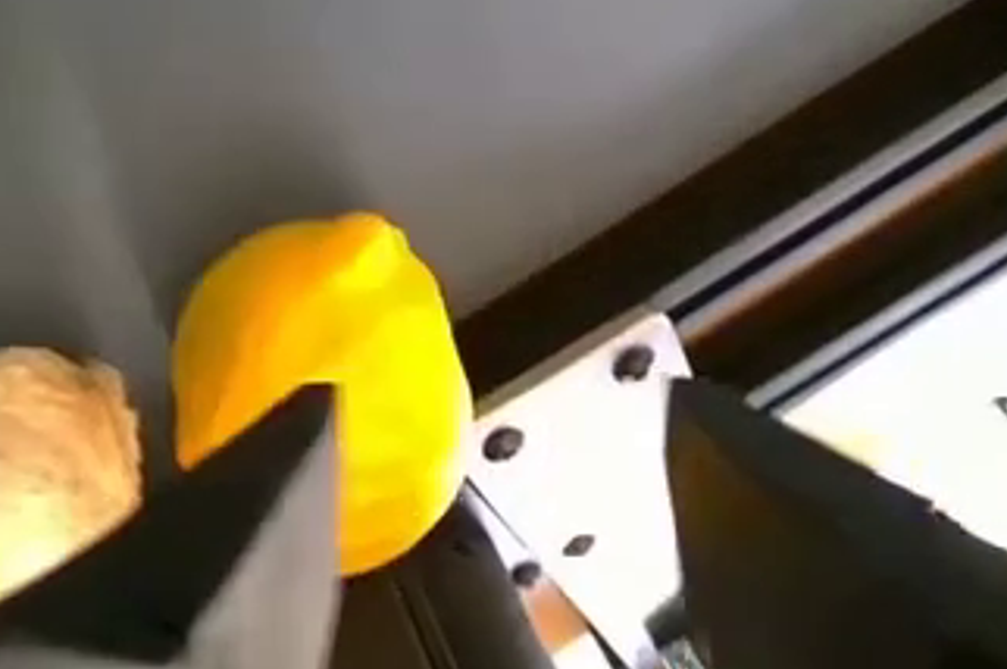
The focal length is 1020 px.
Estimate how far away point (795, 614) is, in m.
0.08
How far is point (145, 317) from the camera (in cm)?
17.5
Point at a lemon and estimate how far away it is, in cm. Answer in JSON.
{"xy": [317, 304], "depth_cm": 14.6}
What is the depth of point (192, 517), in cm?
7.2
